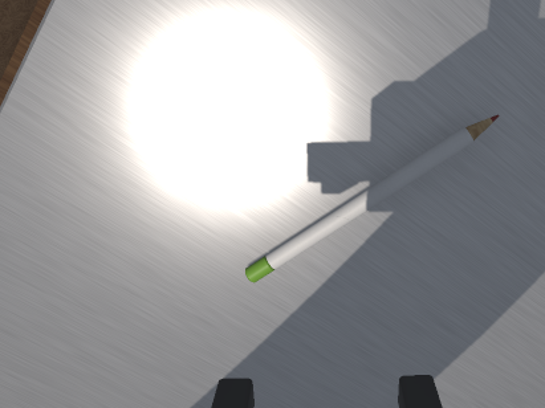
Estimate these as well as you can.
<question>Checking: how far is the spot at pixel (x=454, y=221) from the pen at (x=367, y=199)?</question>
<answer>4.8 centimetres</answer>
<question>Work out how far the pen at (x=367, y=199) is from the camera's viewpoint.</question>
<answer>22.7 centimetres</answer>
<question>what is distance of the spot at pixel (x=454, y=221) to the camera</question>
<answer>23.6 centimetres</answer>
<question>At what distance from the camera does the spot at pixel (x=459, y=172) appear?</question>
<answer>22.8 centimetres</answer>
